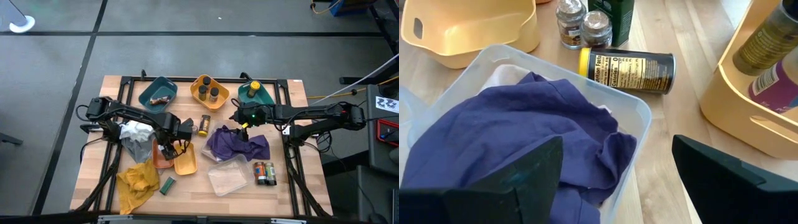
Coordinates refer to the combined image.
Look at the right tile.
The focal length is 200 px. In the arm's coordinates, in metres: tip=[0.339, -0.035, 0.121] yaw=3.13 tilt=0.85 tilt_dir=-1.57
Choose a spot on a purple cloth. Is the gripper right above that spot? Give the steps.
Purple cloth: pixel (511, 124)
Going straight down, the gripper lands at: (610, 175)
Gap right in the image ≈ -0.083 m
Gap up in the image ≈ 0.036 m
Image right, in the arm's axes = (cos(yaw), sin(yaw)) = (cos(3.13), sin(3.13)) = (-1.000, 0.012)
Image up, in the arm's axes = (-sin(yaw), cos(yaw)) = (-0.012, -1.000)
Move = gap right * image right + gap up * image up = -0.083 * (-1.000, 0.012) + 0.036 * (-0.012, -1.000) = (0.083, -0.037) m
Target = tip + move = (0.339, -0.035) + (0.083, -0.037) = (0.422, -0.072) m
Length of the move = sqrt(0.083^2 + (-0.037)^2) = 0.091 m
Lined up (within 0.02 m)? 0.091 >= 0.02, so no
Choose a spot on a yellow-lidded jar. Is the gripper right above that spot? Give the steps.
Yellow-lidded jar: pixel (630, 67)
Going straight down, the gripper lands at: (610, 175)
Gap right in the image ≈ 0.026 m
Gap up in the image ≈ 0.116 m
Image right, in the arm's axes = (cos(yaw), sin(yaw)) = (cos(3.13), sin(3.13)) = (-1.000, 0.012)
Image up, in the arm's axes = (-sin(yaw), cos(yaw)) = (-0.012, -1.000)
Move = gap right * image right + gap up * image up = 0.026 * (-1.000, 0.012) + 0.116 * (-0.012, -1.000) = (-0.027, -0.116) m
Target = tip + move = (0.339, -0.035) + (-0.027, -0.116) = (0.312, -0.151) m
Length of the move = sqrt((-0.027)^2 + (-0.116)^2) = 0.119 m
Lined up (within 0.02 m)? 0.119 >= 0.02, so no
